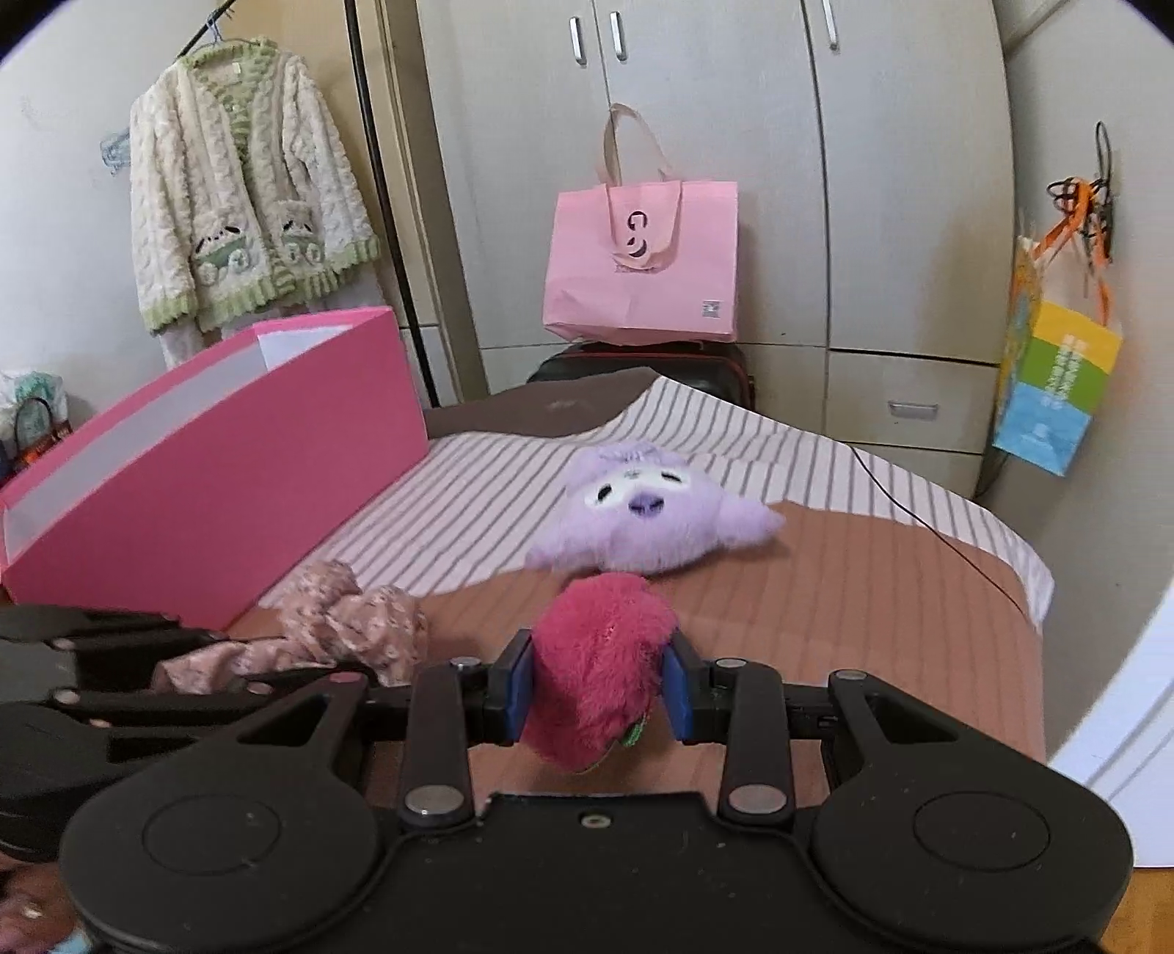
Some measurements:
How long is the purple plush toy in reality? Reply in plain English. It comes to about 9.9 centimetres.
Which is at a greater distance from the camera, the pink box or the black suitcase? Reply in plain English. That would be the black suitcase.
What's the distance to the purple plush toy from the camera position? Reply in plain English. It's roughly 23.4 centimetres from the lens.
